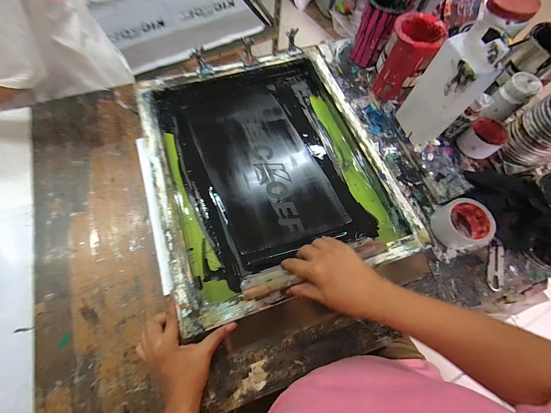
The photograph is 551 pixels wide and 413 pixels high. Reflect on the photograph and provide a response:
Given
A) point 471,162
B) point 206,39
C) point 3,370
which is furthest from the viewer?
point 206,39

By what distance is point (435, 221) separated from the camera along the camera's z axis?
20.91 inches

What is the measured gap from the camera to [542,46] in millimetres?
511

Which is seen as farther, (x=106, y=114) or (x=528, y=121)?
(x=106, y=114)

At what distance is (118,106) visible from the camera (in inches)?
24.43

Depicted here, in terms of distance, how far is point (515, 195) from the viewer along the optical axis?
0.516 metres

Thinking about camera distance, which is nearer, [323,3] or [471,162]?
[471,162]

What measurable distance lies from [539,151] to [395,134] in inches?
10.97

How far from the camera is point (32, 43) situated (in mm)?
466

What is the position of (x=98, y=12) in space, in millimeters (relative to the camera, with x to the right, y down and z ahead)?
(-836, -916, 1181)

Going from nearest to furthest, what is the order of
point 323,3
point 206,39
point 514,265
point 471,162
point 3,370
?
1. point 3,370
2. point 514,265
3. point 471,162
4. point 206,39
5. point 323,3

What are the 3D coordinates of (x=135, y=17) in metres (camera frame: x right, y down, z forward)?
(-0.679, -0.914, 1.209)

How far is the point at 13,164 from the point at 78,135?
5.43 inches

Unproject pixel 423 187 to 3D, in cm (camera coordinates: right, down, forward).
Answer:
(32.7, -4.2, 55.4)

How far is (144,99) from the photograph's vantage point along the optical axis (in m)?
0.567

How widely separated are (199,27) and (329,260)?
1449 millimetres

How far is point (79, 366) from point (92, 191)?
327 millimetres

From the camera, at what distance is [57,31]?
1.765 ft

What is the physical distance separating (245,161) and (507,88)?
0.599 m

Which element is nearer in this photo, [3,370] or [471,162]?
[3,370]

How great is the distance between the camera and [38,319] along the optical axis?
0.441m

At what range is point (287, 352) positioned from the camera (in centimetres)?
43.7

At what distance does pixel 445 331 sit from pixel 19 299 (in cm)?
68.2
